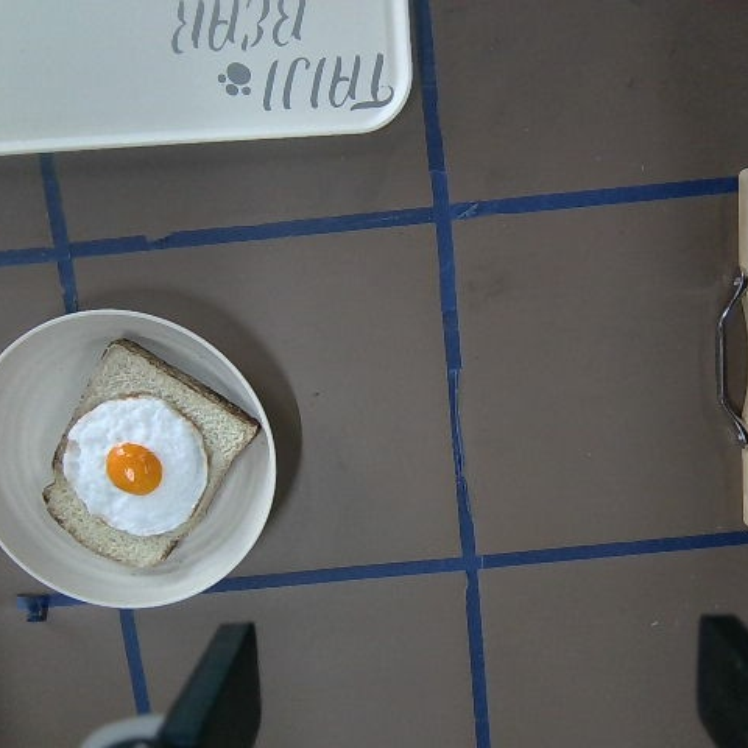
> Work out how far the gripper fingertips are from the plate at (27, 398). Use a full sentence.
The gap from the gripper tips to the plate at (27, 398) is around 41.3 cm.
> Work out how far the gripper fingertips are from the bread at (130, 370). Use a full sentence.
The gap from the gripper tips to the bread at (130, 370) is around 36.0 cm.
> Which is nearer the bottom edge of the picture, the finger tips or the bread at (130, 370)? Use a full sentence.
The finger tips are closer to the bottom edge than the bread at (130, 370).
